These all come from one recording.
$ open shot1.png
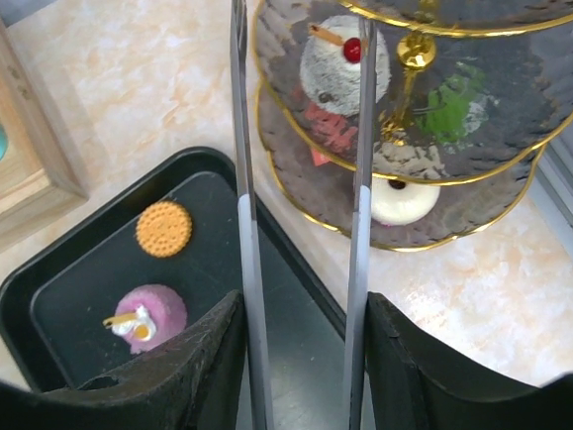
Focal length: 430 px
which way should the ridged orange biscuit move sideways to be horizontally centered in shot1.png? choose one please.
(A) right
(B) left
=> A
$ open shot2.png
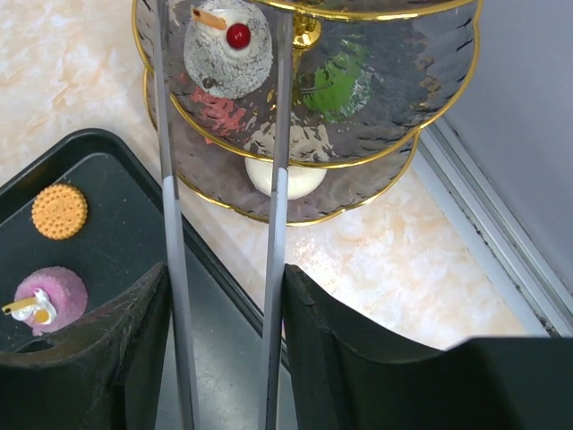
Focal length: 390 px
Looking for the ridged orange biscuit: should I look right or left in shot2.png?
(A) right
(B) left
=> B
